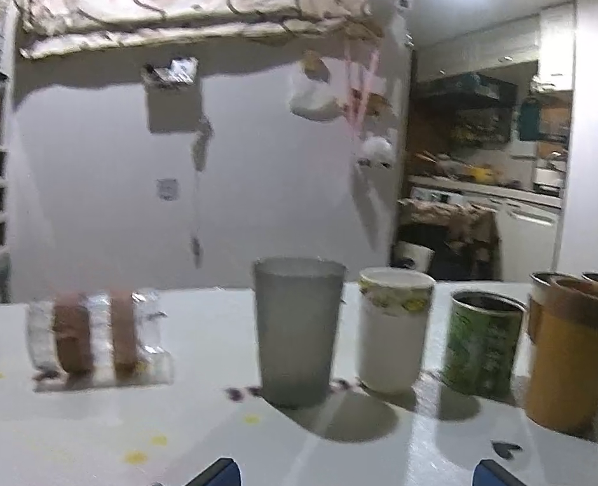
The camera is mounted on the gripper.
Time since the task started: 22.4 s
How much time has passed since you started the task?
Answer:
22.4 seconds
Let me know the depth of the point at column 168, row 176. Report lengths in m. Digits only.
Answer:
1.248
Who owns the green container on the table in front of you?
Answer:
Can't tell from the photo.
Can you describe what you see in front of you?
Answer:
I see several cups and containers standing on a white table, with a clear cylinder with brown bands lying on its side at the left, a pale wall behind them, and a kitchen area in the background at the right.
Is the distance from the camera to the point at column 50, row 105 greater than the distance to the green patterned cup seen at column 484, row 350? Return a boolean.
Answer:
true
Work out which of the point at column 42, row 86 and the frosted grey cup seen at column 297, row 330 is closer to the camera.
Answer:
frosted grey cup seen at column 297, row 330
